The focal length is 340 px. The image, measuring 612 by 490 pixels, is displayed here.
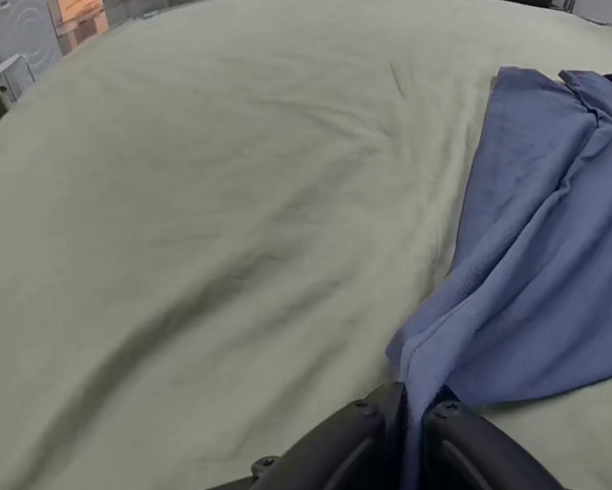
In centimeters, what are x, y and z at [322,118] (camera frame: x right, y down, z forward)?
(1.1, -12.0, 31.6)

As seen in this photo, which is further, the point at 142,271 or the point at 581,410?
the point at 142,271

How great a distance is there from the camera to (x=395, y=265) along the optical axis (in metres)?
0.20

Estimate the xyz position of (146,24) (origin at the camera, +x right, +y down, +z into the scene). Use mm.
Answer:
(-471, -558, 749)

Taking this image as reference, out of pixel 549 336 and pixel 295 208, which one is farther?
pixel 295 208

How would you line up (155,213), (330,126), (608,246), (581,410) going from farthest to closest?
(330,126)
(155,213)
(608,246)
(581,410)

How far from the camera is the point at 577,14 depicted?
2008 millimetres

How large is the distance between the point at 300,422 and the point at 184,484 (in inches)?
2.86

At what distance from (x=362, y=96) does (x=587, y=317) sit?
0.975ft

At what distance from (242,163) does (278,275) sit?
0.399 feet

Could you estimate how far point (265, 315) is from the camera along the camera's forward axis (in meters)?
0.20

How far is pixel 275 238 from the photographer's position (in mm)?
228

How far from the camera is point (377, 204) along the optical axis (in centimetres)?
23.4

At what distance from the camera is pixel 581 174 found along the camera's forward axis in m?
0.20

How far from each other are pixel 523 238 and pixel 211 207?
21.6cm

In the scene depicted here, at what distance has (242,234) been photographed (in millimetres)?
235

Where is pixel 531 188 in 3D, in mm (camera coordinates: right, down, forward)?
(151, -39, 195)

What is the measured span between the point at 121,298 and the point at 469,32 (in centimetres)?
62.5

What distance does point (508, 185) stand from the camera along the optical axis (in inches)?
8.62

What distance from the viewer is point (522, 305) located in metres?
0.15

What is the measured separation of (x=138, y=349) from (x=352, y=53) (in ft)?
1.38

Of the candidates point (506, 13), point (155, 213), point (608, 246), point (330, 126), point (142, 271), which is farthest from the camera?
point (506, 13)

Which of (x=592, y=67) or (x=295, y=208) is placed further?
(x=592, y=67)
